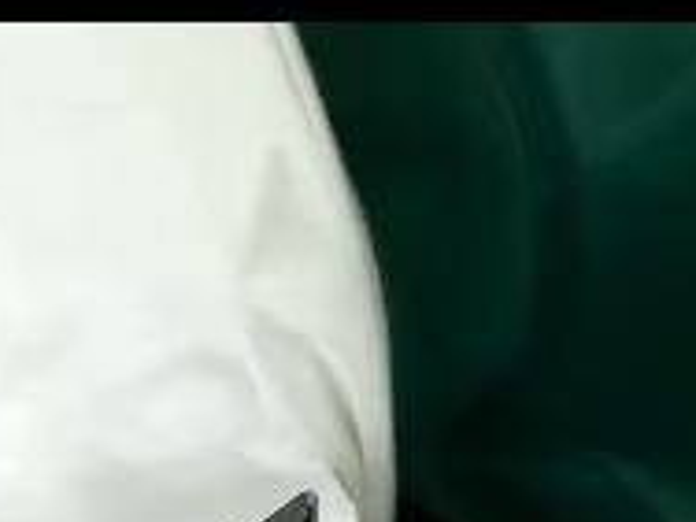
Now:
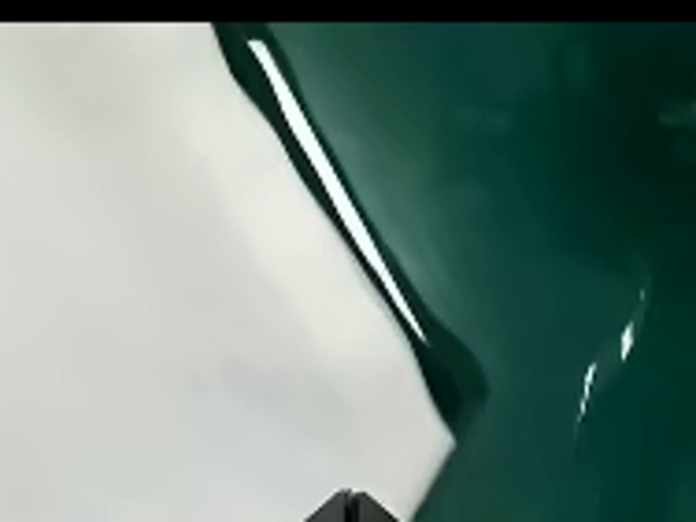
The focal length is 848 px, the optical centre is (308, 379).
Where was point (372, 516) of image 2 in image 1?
on the gripper
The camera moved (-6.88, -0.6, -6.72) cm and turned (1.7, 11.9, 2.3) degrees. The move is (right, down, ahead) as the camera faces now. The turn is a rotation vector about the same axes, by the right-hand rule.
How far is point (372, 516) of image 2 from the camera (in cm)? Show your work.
In image 1: it moves with the camera, so can't triangulate
Depth ≈ 17.8 cm
